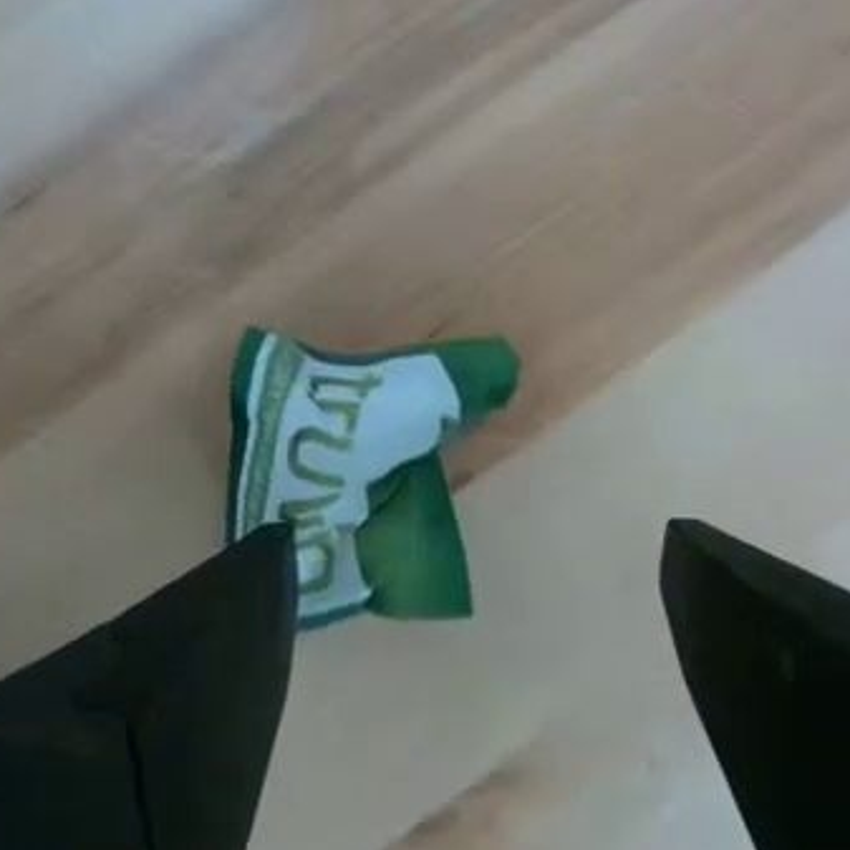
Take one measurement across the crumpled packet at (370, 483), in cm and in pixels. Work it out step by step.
Actual span ≈ 4.2 cm
Edges: (366, 611), (375, 354)
Span in the image = sqrt((375 - 366)^2 + (611 - 354)^2) = 257 px
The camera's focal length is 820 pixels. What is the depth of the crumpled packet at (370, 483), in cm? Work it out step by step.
Distance = focal length * actual span / span in the image = 820 * 4.2 / 257 = 13.4 cm
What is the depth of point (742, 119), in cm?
13.8
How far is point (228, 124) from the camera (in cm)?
12.8
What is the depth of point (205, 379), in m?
0.136
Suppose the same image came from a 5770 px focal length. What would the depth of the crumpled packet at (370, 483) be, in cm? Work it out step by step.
Distance = focal length * actual span / span in the image = 5770 * 4.2 / 257 = 94.3 cm
